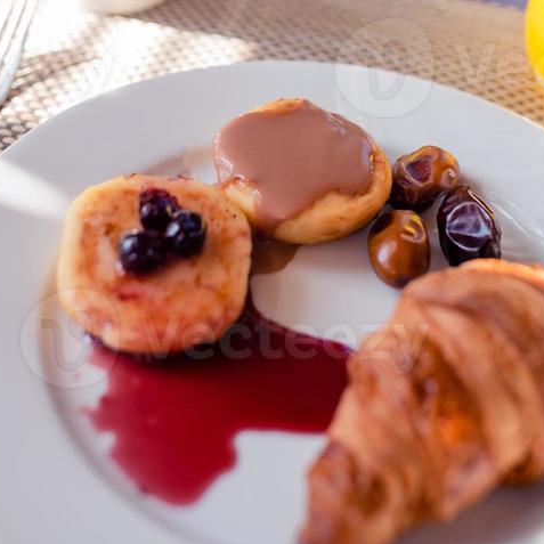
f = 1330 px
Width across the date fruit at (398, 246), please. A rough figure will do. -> 0.02 metres
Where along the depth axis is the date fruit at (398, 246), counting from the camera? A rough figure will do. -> 0.45 metres
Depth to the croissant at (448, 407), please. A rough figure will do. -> 0.38 metres
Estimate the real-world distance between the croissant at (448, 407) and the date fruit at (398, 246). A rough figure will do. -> 0.08 metres
